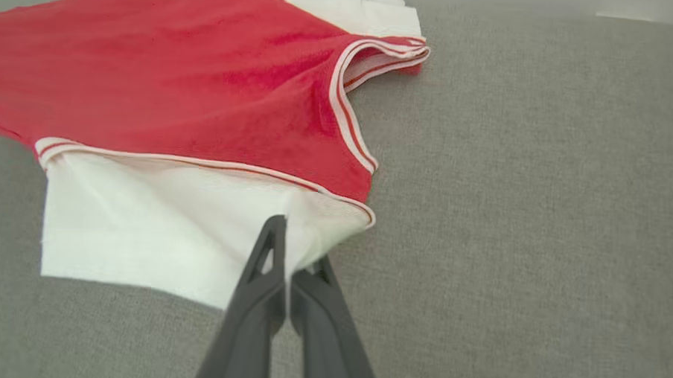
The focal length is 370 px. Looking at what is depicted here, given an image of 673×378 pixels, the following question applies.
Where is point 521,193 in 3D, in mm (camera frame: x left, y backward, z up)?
(-122, -259, -3)

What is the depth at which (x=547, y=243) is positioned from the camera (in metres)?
0.25

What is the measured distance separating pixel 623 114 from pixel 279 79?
0.817 ft

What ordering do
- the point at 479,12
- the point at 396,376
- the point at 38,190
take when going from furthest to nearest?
the point at 479,12
the point at 38,190
the point at 396,376

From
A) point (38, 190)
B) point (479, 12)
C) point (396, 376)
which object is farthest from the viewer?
point (479, 12)

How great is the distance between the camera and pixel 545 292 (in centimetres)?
23.7

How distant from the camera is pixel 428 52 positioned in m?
0.30

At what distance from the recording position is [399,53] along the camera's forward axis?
283 millimetres

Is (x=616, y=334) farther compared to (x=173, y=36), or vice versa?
(x=173, y=36)

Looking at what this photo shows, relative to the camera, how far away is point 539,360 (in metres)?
0.22

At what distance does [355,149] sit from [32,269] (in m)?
0.26

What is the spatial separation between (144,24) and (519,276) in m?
0.35

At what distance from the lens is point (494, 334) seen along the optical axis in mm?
228

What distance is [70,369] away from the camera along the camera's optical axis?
230mm

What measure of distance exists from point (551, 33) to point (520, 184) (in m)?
0.14

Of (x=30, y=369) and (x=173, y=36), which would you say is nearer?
(x=30, y=369)

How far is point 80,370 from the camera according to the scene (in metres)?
0.23

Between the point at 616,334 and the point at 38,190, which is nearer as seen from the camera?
the point at 616,334

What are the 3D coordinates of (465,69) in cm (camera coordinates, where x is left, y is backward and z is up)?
(-10.2, -30.0, 9.5)

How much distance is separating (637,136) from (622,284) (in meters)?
0.11

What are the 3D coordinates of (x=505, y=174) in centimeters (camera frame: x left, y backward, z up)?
(-11.4, -26.4, 1.0)

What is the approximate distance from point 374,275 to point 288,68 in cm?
16.1

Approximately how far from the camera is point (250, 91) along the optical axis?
267 mm
